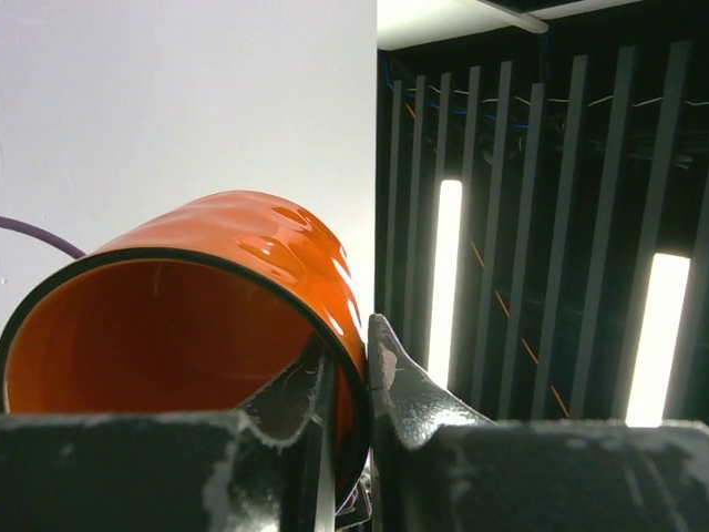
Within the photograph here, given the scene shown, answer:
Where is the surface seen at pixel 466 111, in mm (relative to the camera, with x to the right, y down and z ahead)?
(467, -643, 1986)

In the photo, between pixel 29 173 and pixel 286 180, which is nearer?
pixel 29 173

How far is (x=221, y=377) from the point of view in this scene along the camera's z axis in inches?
7.26

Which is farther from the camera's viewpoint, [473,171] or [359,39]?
[473,171]

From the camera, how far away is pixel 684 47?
1.371 meters

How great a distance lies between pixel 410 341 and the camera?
8.310 feet

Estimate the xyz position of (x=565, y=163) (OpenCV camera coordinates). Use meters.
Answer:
(0.744, -0.362, 1.677)

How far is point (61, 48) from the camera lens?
53.6cm

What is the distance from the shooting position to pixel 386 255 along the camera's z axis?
100.39 inches

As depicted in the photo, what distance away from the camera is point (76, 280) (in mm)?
121

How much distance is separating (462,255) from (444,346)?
46.2cm

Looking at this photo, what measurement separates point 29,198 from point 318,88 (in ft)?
1.415

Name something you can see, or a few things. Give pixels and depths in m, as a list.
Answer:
- orange cup (192, 309): 0.183 m

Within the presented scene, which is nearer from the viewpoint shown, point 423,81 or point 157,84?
point 157,84

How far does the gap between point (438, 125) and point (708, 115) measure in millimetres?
1020

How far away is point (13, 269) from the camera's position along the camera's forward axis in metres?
0.547

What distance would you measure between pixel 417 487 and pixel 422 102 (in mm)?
2288

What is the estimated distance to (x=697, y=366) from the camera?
1.471 meters
